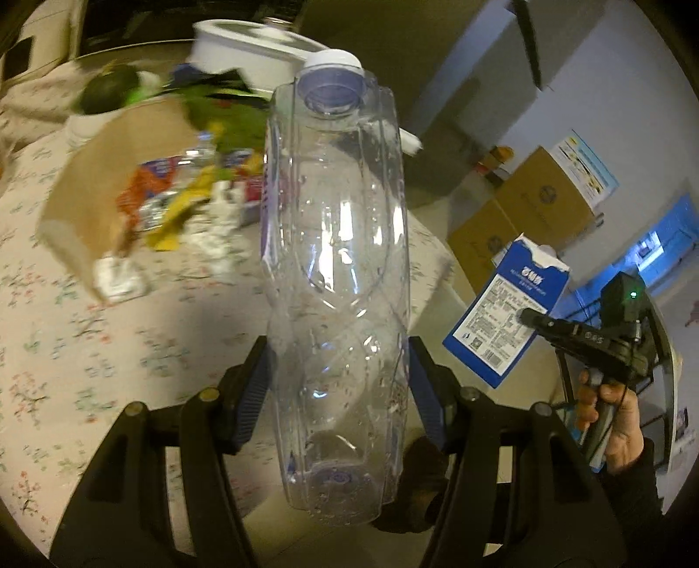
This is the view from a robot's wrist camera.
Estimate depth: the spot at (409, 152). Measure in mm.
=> 431 millimetres
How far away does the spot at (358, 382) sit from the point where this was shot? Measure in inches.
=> 3.5 inches
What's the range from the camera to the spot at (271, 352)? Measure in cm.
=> 9.5 centimetres
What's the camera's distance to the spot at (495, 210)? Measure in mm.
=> 876 millimetres
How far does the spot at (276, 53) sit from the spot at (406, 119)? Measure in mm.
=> 352 millimetres
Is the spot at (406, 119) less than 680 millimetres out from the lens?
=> Yes
